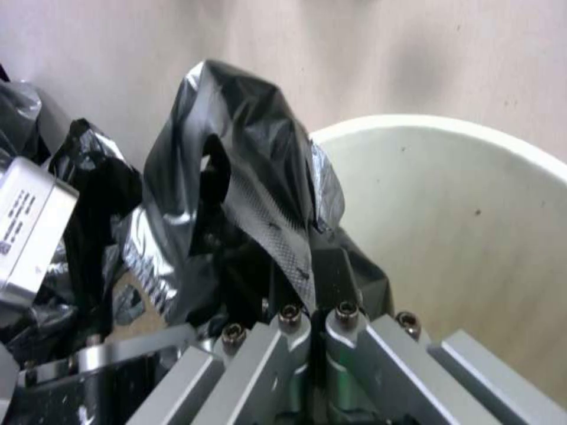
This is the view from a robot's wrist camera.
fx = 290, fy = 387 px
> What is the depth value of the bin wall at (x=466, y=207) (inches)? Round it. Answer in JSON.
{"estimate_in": 10}
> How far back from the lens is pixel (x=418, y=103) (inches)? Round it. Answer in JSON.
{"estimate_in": 17}
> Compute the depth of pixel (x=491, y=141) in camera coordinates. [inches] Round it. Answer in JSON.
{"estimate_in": 9}
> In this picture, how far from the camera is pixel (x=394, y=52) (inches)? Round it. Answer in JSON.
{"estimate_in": 16}
